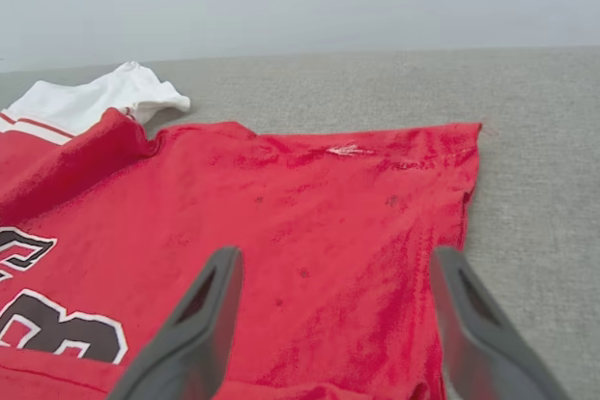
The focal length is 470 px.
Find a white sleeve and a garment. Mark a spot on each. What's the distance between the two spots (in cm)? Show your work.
White sleeve: at (66, 107), depth ~ 36.8 cm
Garment: at (48, 236), depth ~ 26.7 cm
Offset across the image ~ 11.2 cm
Depth offset = 36.8 - 26.7 = 10.1 cm
Distance = sqrt(offset across the image**2 + depth offset**2) = sqrt(11.2**2 + 10.1**2) = 15.1 cm
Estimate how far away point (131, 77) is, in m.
0.406
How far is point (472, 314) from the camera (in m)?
0.086
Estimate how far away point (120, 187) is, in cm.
28.9
